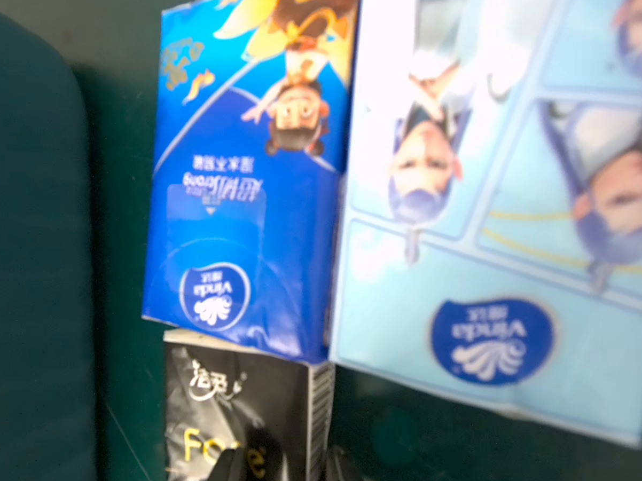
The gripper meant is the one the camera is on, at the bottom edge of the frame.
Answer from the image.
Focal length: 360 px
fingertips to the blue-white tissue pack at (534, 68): 9.9 cm
